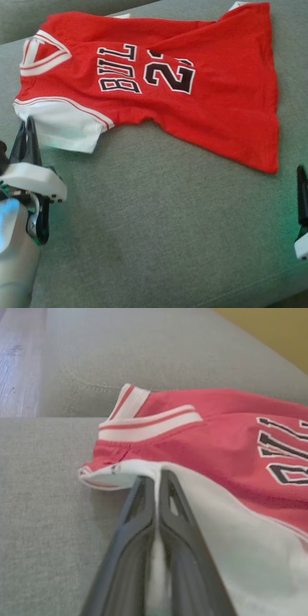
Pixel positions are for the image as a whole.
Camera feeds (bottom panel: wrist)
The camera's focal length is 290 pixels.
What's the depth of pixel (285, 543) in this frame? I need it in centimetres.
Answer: About 13.4 centimetres
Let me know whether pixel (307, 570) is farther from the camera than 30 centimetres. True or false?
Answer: False
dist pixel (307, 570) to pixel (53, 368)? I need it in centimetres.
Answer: About 47.5 centimetres
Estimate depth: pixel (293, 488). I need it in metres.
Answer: About 0.187 metres
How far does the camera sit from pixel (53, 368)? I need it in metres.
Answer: About 0.482 metres
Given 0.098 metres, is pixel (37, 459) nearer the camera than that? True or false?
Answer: False
